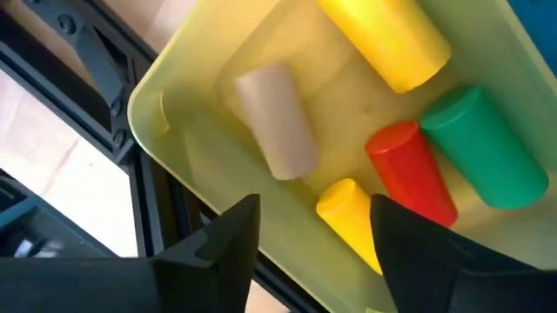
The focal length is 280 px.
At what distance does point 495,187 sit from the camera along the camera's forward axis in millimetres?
139

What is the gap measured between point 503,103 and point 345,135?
0.253 ft

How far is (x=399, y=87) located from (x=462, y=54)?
3.3cm

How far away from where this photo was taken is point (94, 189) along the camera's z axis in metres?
0.24

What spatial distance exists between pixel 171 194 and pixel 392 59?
112 millimetres

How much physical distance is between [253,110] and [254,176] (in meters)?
0.04

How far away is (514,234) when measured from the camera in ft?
0.53

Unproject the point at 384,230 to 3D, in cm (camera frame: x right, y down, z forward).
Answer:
(3.3, 2.3, 8.9)

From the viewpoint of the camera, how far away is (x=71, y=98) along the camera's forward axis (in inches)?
6.95

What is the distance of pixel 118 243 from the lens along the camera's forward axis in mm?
268

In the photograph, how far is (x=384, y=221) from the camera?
8.8 cm

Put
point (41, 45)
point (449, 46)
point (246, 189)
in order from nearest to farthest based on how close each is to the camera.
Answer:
point (449, 46) < point (246, 189) < point (41, 45)

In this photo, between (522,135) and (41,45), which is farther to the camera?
(41,45)

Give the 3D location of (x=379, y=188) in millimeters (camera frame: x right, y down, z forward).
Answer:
(65, 19, 184)

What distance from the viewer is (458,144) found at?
0.442ft

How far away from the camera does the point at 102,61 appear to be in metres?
0.14

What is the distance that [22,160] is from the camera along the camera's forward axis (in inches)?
9.43

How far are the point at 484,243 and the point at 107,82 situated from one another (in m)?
0.23

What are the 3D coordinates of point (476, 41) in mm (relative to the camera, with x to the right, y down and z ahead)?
(73, -44, 104)

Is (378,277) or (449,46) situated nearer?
(449,46)

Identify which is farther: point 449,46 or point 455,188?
point 455,188

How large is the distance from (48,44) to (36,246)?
189.7 cm

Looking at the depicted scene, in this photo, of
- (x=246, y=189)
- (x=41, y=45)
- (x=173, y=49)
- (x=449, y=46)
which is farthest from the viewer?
(x=41, y=45)
